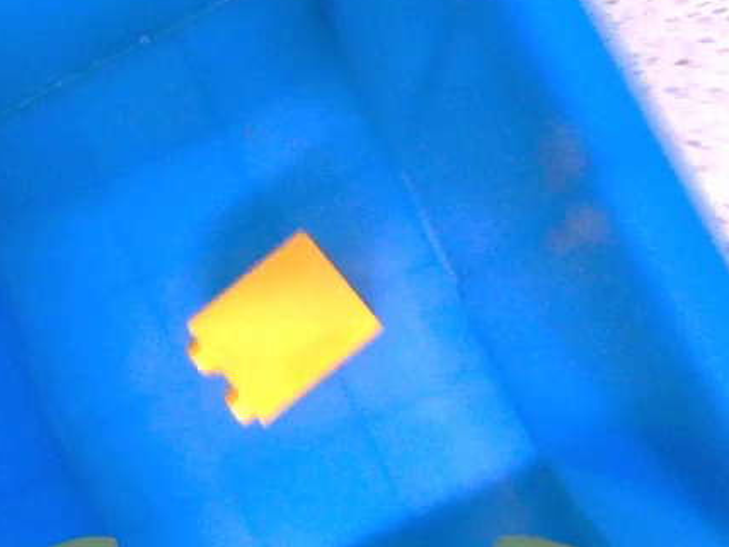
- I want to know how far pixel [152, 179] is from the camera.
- 0.202m
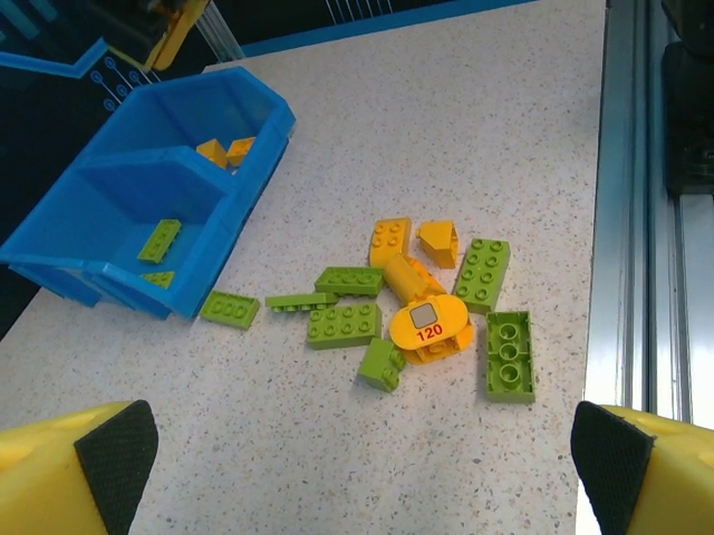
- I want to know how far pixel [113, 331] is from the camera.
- 0.514m
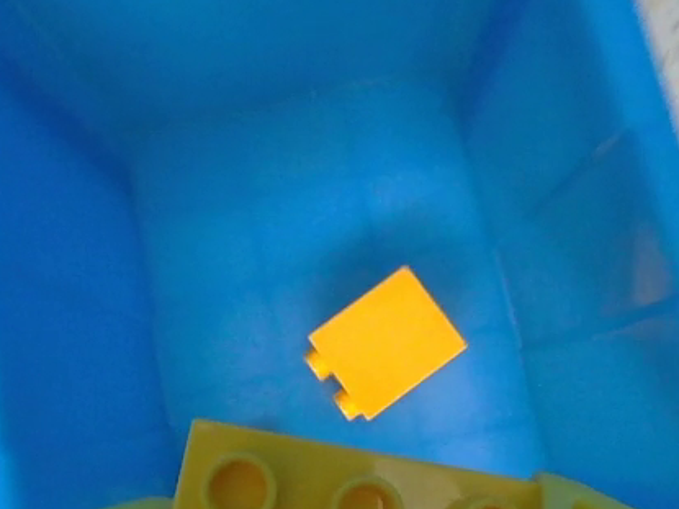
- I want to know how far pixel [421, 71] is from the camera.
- 0.244m
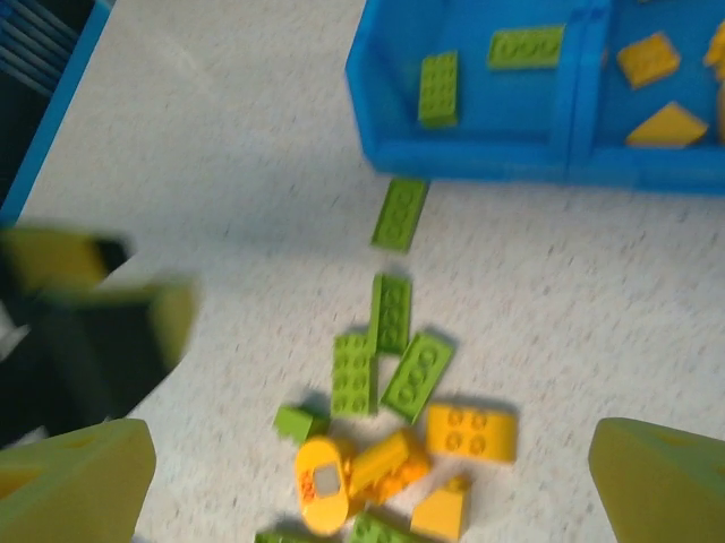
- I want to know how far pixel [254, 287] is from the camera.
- 0.430m
